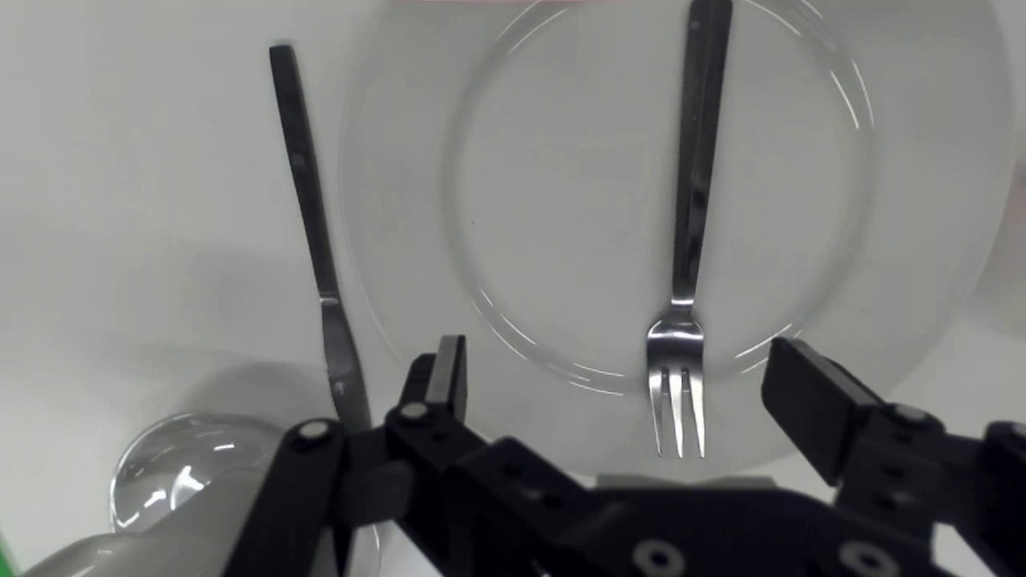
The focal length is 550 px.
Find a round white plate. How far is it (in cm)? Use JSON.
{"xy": [507, 167], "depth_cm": 23.9}
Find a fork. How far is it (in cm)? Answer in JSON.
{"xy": [675, 343], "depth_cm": 25.1}
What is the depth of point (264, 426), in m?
0.285
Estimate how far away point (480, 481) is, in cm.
8.7
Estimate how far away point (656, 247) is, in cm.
24.3
